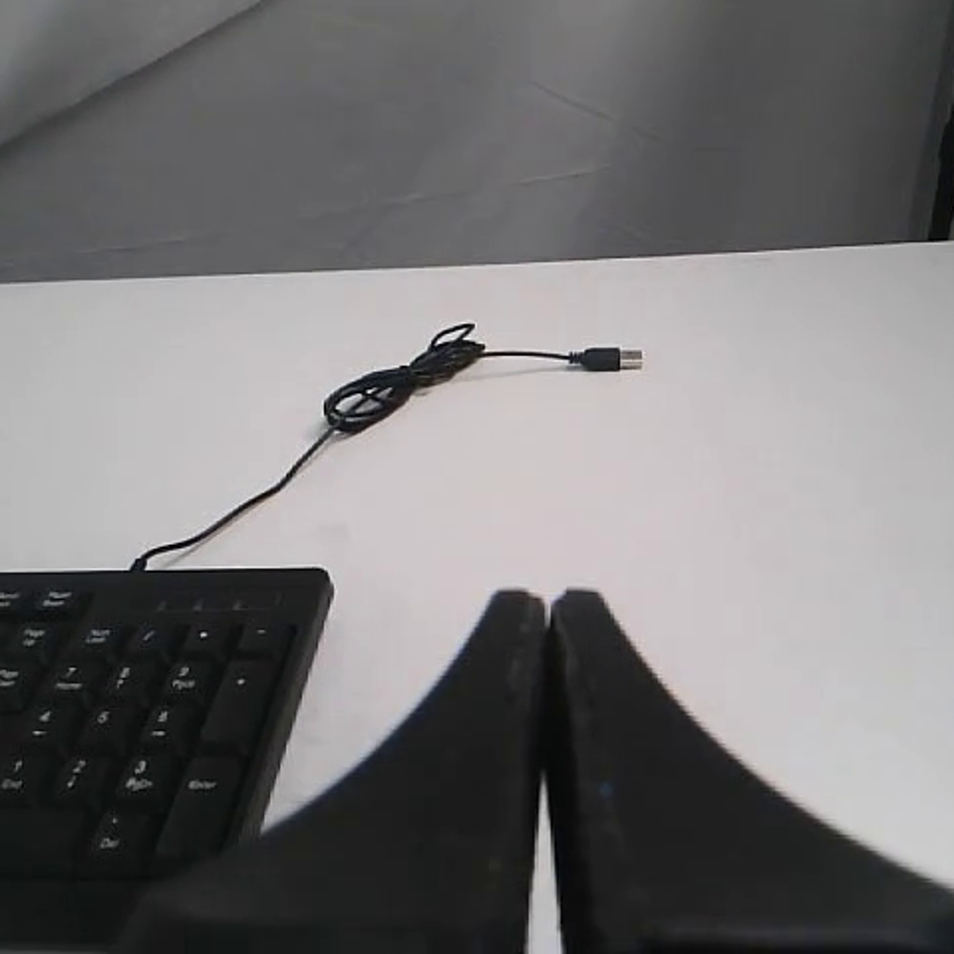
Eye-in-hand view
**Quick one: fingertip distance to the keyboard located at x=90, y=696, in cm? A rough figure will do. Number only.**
26

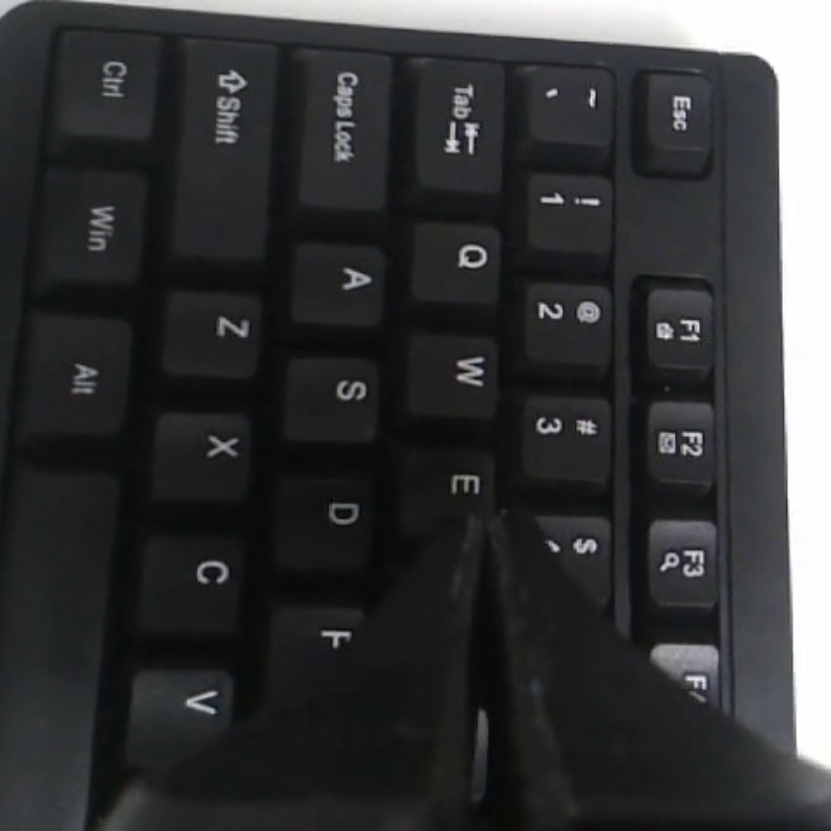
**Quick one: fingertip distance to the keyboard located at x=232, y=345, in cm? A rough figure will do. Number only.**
6

